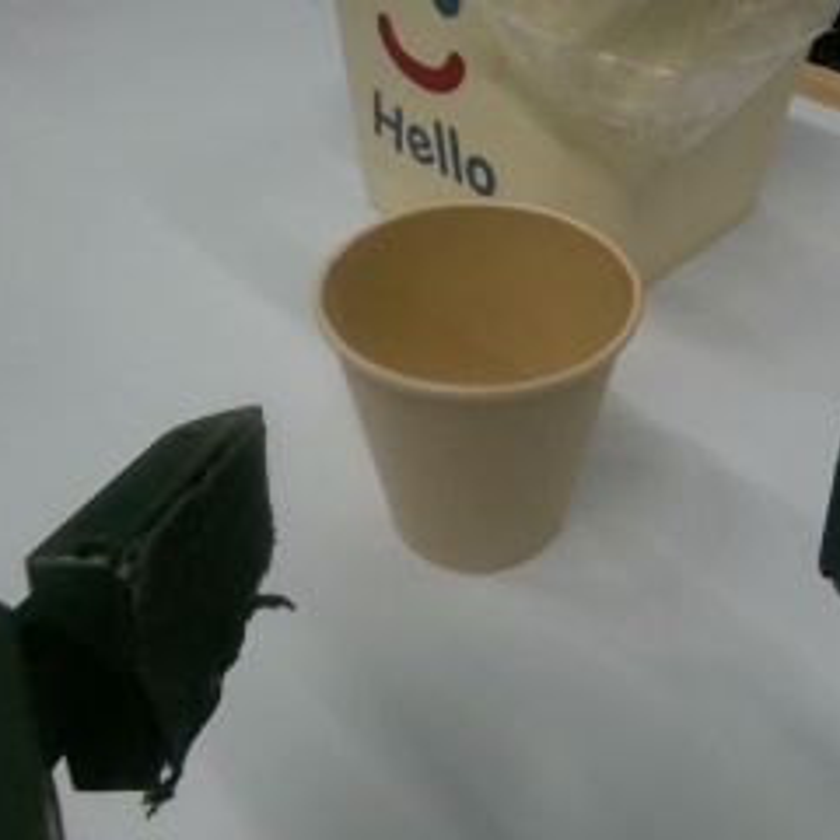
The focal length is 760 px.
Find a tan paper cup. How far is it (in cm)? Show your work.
Pixel: (481, 295)
Edge pixels: (396, 522), (514, 208)
Apparent size = sqrt((514 - 396)^2 + (522 - 208)^2) = 335 px
Physical size ≈ 9.0 cm
Depth = focal length * physical size / apparent size = 760 * 9.0 / 335 = 20.4 cm
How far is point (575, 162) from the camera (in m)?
0.242
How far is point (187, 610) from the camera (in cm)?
7.3
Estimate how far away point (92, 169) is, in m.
0.377
